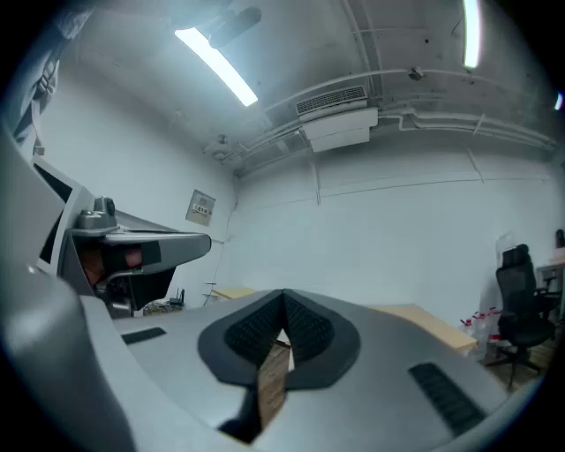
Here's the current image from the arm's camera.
* **the spot at pixel (x=242, y=250) camera range:** 2.03 m.
* **the spot at pixel (x=359, y=163) z distance from camera:** 1.53 m.
* **deeper of the spot at pixel (x=245, y=226) and the spot at pixel (x=308, y=196):** The spot at pixel (x=245, y=226).
* **larger camera distance the spot at pixel (x=331, y=176) or the spot at pixel (x=231, y=285):** The spot at pixel (x=231, y=285).
* **camera range to the spot at pixel (x=286, y=146):** 1.94 m.
